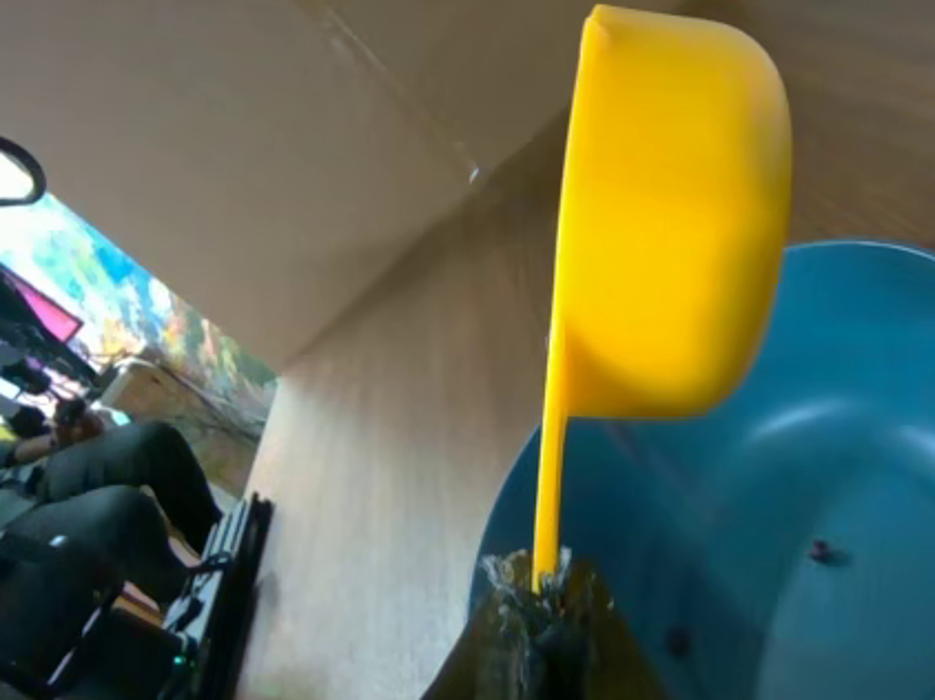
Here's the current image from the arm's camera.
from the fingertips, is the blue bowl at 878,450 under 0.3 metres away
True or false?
True.
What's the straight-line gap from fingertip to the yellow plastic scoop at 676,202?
Approx. 0.054 metres.
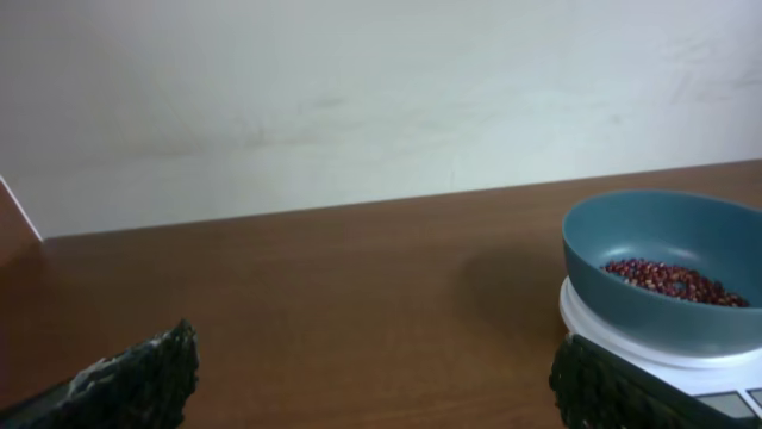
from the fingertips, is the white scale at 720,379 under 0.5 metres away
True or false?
True.
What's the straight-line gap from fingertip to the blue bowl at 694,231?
Approx. 0.386 metres.
